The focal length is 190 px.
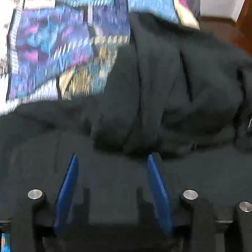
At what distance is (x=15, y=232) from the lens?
54 mm

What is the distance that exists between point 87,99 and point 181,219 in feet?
0.69

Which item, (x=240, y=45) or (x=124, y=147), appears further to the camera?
(x=240, y=45)

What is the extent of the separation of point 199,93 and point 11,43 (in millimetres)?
390

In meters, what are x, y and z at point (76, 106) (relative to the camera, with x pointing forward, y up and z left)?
(0.249, 0.025, 0.066)

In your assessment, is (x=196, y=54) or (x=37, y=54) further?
(x=37, y=54)

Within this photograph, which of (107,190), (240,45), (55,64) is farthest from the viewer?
(240,45)

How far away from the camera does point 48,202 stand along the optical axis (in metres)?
0.07

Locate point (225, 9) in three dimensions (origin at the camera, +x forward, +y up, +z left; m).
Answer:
(1.656, 1.272, -1.154)

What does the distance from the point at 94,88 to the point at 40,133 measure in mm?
100

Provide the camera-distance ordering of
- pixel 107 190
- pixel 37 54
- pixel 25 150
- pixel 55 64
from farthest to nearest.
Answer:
pixel 37 54 > pixel 55 64 > pixel 25 150 > pixel 107 190

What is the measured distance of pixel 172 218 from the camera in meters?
0.07

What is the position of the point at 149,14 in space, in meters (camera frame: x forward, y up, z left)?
(0.235, 0.154, -0.036)

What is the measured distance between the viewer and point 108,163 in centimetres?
21.2

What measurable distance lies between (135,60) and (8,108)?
0.27 m

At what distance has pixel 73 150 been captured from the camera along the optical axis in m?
0.22

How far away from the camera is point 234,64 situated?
0.18 m

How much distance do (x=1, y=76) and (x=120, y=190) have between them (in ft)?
1.10

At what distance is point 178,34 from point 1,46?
1.187ft

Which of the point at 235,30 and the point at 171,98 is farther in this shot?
the point at 235,30

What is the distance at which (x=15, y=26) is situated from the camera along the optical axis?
353 millimetres

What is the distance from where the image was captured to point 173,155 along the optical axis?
209 millimetres

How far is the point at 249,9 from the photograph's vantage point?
1489 mm
